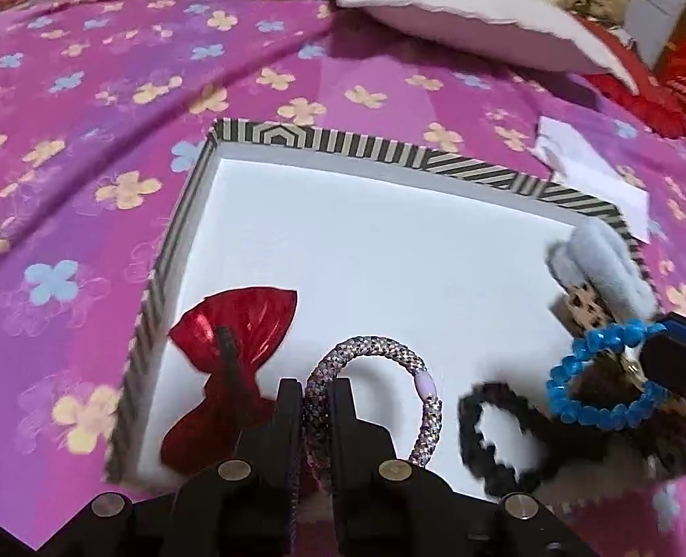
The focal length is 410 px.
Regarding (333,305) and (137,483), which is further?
(333,305)

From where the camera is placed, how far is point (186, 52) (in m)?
0.37

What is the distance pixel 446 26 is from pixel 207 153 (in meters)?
0.32

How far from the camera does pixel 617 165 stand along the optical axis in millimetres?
422

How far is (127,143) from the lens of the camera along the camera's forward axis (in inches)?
10.22

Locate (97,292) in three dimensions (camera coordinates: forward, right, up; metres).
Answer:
(0.203, -0.140, -0.007)

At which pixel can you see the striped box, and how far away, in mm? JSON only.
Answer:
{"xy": [316, 143], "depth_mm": 267}

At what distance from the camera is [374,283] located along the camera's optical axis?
240 mm

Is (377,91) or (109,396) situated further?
(377,91)

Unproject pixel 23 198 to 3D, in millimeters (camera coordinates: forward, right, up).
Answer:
(209, -213, 56)

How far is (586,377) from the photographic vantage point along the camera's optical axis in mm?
209

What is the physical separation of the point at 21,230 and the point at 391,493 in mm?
264

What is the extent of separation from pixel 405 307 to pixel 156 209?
0.17 m

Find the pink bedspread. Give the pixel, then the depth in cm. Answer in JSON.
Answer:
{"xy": [5, 159], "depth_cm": 24.5}

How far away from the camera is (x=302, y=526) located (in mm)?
159

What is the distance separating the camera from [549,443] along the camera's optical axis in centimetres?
19.7

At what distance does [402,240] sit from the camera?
263 millimetres

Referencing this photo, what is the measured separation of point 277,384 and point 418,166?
7.03 inches

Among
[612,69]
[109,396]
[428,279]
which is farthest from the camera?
[612,69]
